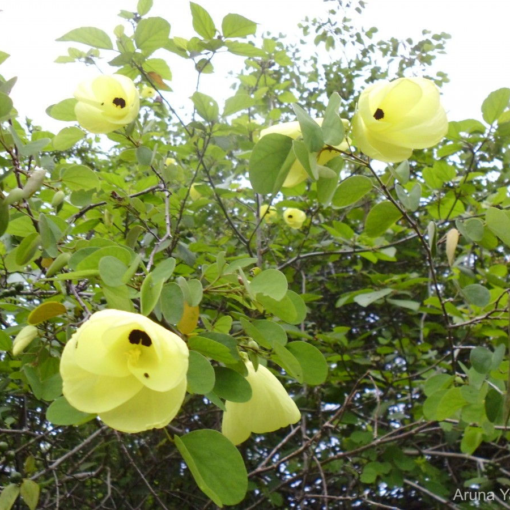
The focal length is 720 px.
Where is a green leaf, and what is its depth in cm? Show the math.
Pixel: (270, 162)
Edge pixels: (259, 193), (280, 135)
Span in pixels = √((280 − 259)² + (193 − 135)²) = 62 px
True span ≈ 2.9 cm
Distance = focal length × true span ÷ span in pixels = 720 × 2.9 ÷ 62 = 33.7 cm
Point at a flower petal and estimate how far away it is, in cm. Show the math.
Pixel: (146, 410)
Edge pixels: (106, 424), (185, 395)
Span in pixels = √((185 − 106)² + (424 − 395)²) = 84 px
True span ≈ 3.3 cm
Distance = focal length × true span ÷ span in pixels = 720 × 3.3 ÷ 84 = 28.3 cm
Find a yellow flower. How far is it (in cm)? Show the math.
Pixel: (126, 370)
Edge pixels: (67, 343), (183, 398)
Span in pixels = √((183 − 67)² + (398 − 343)²) = 128 px
True span ≈ 5.0 cm
Distance = focal length × true span ÷ span in pixels = 720 × 5.0 ÷ 128 = 28.1 cm
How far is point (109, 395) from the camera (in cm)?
28.7
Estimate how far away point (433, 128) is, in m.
0.33
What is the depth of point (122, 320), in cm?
27.2
